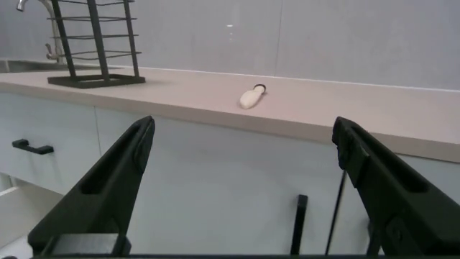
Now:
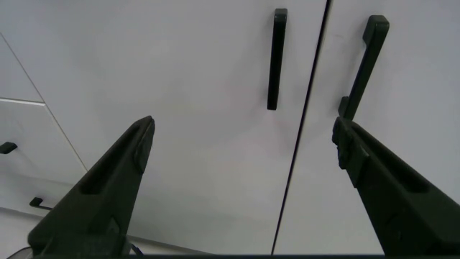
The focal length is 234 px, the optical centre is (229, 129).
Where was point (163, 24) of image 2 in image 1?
[215, 184]
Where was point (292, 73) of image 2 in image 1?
[310, 240]
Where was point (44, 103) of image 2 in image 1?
hidden
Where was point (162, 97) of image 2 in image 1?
[201, 231]
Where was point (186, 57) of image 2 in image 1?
[227, 208]
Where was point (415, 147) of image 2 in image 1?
out of view
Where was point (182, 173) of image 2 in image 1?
out of view
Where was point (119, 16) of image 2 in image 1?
[185, 172]
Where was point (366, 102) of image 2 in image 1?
out of view
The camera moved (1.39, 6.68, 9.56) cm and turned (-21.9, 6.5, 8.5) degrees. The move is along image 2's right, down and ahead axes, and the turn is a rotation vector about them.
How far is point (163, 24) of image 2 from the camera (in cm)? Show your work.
Same point in image 1: (215, 184)
Lens distortion: small
Without the rotation = (215, 184) rotated by (21.9, -6.5, -8.5) degrees = (190, 97)
Parallax in y = 97 − 24 = 73 px
Pixels from centre = 97 − 129 = -32 px
Depth = (focal length × move down − pixels from centre × move ahead) / parallax = (234 × 6.68 − (-32) × 9.56) / 73 = (1563.12 − (-305.92)) / 73 = 1869.04 / 73 = 25.6 cm
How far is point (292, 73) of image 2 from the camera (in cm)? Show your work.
Same point in image 1: (310, 240)
Lens distortion: small
Without the rotation = (310, 240) rotated by (21.9, -6.5, -8.5) degrees = (283, 132)
Parallax in y = 132 − 73 = 59 px
Pixels from centre = 132 − 129 = 3 px
Depth = (focal length × move down − pixels from centre × move ahead) / parallax = (234 × 6.68 − 3 × 9.56) / 59 = (1563.12 − 28.68) / 59 = 1534.44 / 59 = 26.0 cm
